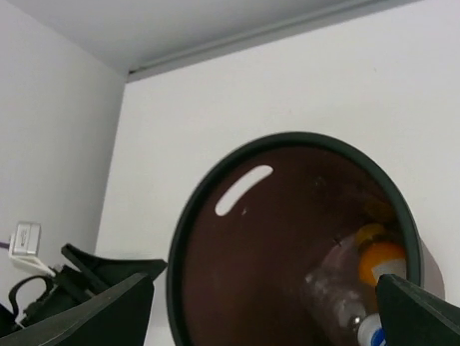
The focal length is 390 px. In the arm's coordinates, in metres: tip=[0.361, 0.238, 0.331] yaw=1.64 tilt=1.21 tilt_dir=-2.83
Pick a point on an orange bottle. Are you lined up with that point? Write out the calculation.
Orange bottle: pixel (381, 257)
Spot straight below the gripper: (431, 320)
Error right in the picture ≈ -0.032 m
Error up in the picture ≈ 0.063 m
Picture right, in the arm's axes = (cos(yaw), sin(yaw)) = (cos(1.64), sin(1.64)) = (-0.069, 0.998)
Picture up, in the arm's axes = (-sin(yaw), cos(yaw)) = (-0.998, -0.069)
Move = error right × picture right + error up × picture up = -0.032 × (-0.069, 0.998) + 0.063 × (-0.998, -0.069) = (-0.061, -0.036) m
New position = tip + move = (0.361, 0.238) + (-0.061, -0.036) = (0.300, 0.202) m
Distance to move = √((-0.061)² + (-0.036)²) = 0.071 m
Lined up (within 0.02 m)? 0.071 ≥ 0.02, so no
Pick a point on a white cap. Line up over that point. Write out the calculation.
White cap: pixel (370, 337)
Spot straight below the gripper: (431, 320)
Error right in the picture ≈ -0.008 m
Error up in the picture ≈ -0.018 m
Picture right, in the arm's axes = (cos(yaw), sin(yaw)) = (cos(1.64), sin(1.64)) = (-0.069, 0.998)
Picture up, in the arm's axes = (-sin(yaw), cos(yaw)) = (-0.998, -0.069)
Move = error right × picture right + error up × picture up = -0.008 × (-0.069, 0.998) + (-0.018) × (-0.998, -0.069) = (0.019, -0.007) m
New position = tip + move = (0.361, 0.238) + (0.019, -0.007) = (0.380, 0.231) m
Distance to move = √(0.019² + (-0.007)²) = 0.02025 m
Lined up before moving (within 0.02 m)? 0.02025 ≥ 0.02, so no
